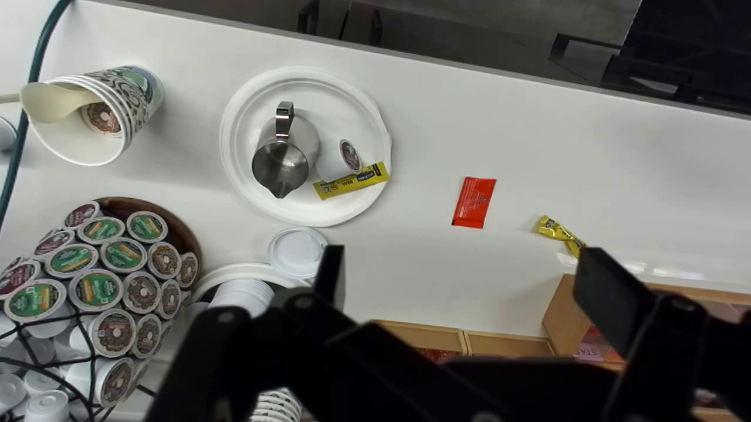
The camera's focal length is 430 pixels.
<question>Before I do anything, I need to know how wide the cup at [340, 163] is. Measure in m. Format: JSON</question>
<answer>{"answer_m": 0.041}</answer>
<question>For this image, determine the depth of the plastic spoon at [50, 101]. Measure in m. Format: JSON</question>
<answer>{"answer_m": 0.397}</answer>
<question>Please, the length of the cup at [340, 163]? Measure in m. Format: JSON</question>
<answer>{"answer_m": 0.057}</answer>
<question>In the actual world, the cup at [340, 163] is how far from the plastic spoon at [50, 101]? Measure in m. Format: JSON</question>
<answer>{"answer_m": 0.296}</answer>
